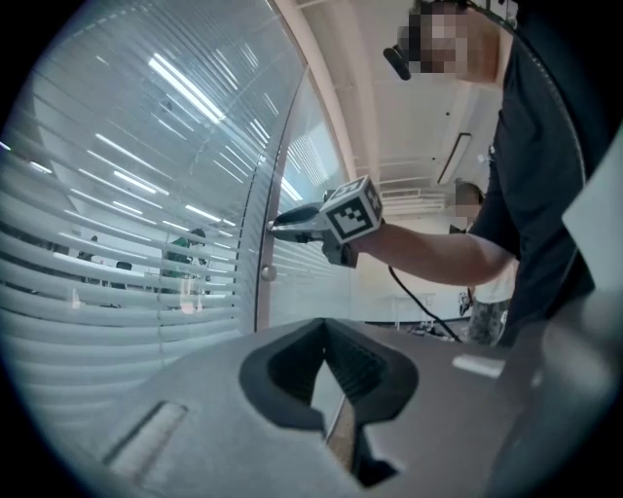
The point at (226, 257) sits 22.1 cm from the camera.
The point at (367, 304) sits 291.8 cm from the camera.
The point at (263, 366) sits 4.9 cm from the camera.
